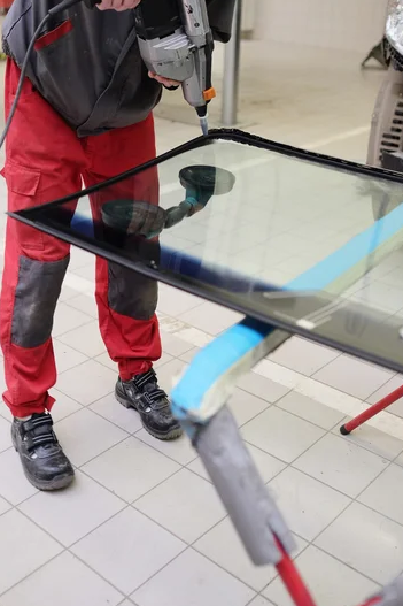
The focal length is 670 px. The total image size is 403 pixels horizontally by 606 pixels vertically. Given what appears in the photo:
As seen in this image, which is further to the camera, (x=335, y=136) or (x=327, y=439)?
(x=335, y=136)

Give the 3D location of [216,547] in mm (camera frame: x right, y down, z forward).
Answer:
(32, 521, 1429)

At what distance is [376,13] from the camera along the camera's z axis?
24.7 ft

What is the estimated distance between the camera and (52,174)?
4.69 ft

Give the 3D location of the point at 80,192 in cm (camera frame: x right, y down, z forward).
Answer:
(-20, -18, 109)

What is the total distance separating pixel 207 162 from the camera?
1.33 meters

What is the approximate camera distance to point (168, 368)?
80.3 inches

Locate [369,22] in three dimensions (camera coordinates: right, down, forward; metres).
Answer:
(1.90, -3.18, 7.66)

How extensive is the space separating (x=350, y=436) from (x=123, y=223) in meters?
1.02

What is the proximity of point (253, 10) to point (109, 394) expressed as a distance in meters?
7.82

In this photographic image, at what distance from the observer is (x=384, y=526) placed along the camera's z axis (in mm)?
1498

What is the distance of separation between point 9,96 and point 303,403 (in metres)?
1.11

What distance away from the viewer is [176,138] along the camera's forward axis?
4.29 metres

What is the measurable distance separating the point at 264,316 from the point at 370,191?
1.87 ft

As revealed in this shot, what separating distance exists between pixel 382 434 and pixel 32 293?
98 centimetres

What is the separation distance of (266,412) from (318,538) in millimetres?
453

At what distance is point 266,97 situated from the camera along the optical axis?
559 centimetres

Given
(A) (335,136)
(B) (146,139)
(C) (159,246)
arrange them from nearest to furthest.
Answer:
(C) (159,246), (B) (146,139), (A) (335,136)

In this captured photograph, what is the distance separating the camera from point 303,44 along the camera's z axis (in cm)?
835

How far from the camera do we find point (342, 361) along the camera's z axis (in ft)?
6.97

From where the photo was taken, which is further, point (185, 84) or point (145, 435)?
point (145, 435)

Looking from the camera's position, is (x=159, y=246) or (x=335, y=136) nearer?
(x=159, y=246)

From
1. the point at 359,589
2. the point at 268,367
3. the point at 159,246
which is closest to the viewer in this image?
the point at 159,246
